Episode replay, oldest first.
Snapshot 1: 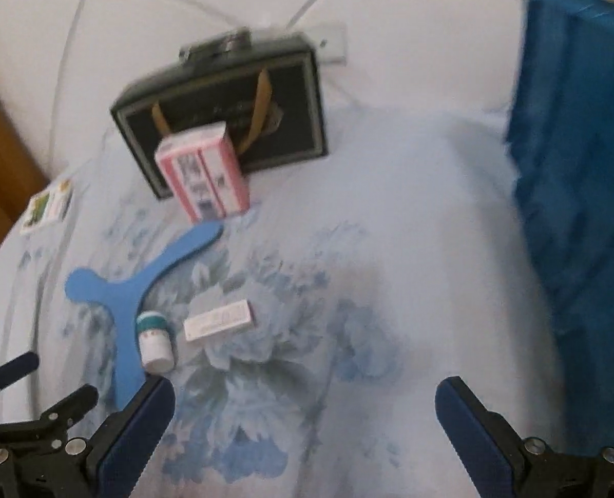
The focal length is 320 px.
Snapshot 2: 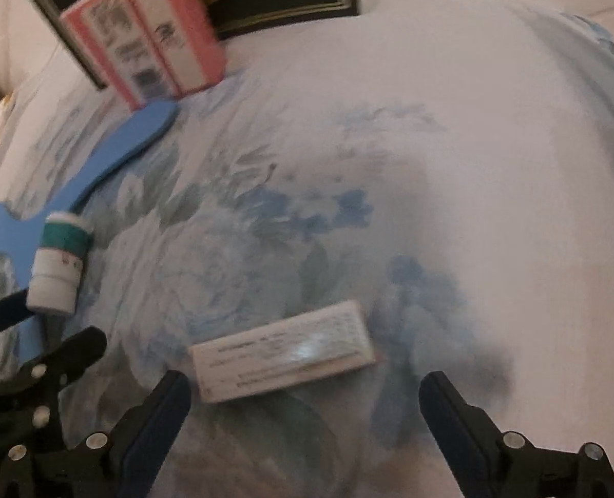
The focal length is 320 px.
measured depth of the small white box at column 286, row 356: 12 cm
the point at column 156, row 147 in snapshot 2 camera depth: 20 cm
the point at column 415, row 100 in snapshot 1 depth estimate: 56 cm
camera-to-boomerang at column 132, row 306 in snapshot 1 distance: 32 cm
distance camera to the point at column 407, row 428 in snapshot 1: 22 cm
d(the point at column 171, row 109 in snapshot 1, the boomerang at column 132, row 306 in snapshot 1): 25 cm
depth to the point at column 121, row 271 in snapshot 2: 16 cm
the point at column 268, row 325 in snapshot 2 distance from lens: 12 cm
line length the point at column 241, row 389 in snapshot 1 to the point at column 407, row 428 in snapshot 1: 15 cm
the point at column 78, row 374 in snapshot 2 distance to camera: 11 cm
